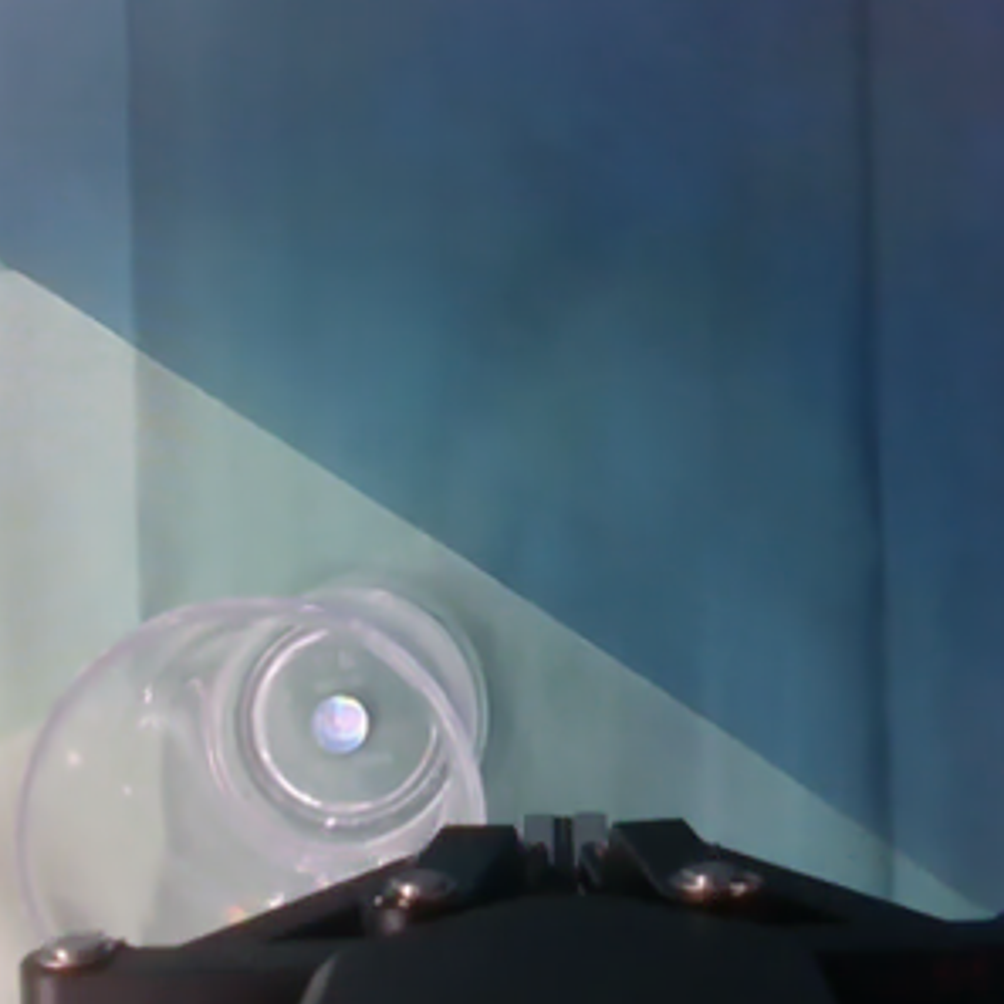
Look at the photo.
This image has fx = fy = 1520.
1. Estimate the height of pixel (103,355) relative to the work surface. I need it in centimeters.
0.0
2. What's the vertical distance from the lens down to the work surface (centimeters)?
42.1
